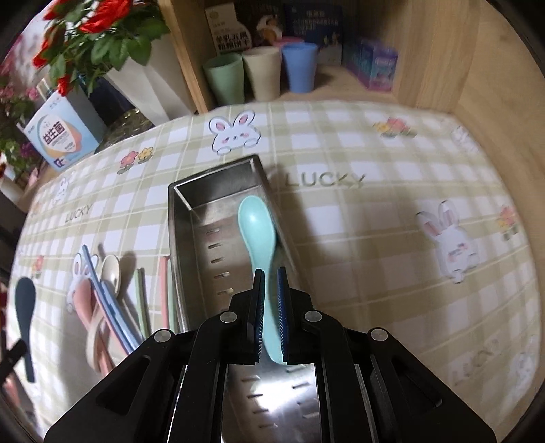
**distance camera the teal spoon at (x=255, y=232)
I need it in mm. No need to be exact. Tell me briefly.**
That's 178mm.

**Which one's further back, the spot at pixel (x=145, y=93) or the steel tray at (x=177, y=218)? Tell me briefly.**
The spot at pixel (x=145, y=93), by depth.

**Which of the spot at pixel (x=128, y=105) and the spot at pixel (x=278, y=169) is at the greater distance from the camera? Tell me briefly.**
That's the spot at pixel (x=128, y=105).

**I need the actual distance from the spot at pixel (x=385, y=98) to the teal spoon at (x=255, y=232), not the on-screen one. I need it in mm. No need to be exact. Tell me briefly.**
Around 426mm.

